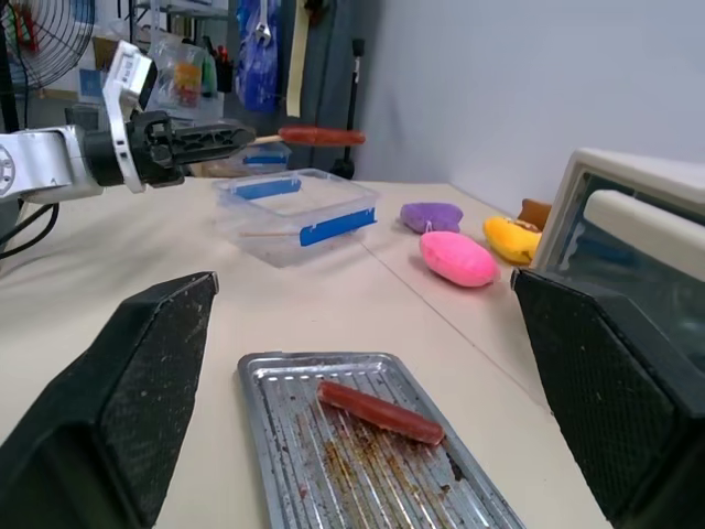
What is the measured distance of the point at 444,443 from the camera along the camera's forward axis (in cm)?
29.1

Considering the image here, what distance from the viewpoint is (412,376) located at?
13.77 inches

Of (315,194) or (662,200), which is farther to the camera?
(315,194)

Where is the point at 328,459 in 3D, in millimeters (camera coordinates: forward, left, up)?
(267, 11, -121)

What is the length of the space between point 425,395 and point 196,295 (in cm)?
27.4

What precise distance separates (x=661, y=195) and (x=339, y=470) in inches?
12.34

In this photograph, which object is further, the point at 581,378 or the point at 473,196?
the point at 473,196

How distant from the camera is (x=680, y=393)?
0.057 m

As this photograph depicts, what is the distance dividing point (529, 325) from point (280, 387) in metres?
0.249

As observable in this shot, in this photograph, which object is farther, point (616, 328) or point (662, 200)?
point (662, 200)

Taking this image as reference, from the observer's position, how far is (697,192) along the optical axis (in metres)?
0.305

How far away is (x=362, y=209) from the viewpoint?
582 mm

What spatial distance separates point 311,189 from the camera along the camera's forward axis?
68.1 centimetres

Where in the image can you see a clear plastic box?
(292, 205)

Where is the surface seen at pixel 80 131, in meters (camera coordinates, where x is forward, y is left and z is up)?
(0.353, 0.219, 0.108)

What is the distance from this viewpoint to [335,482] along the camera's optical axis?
0.253m

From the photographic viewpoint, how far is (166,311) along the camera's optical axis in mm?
75

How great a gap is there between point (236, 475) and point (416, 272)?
0.357m

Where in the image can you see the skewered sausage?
(318, 136)
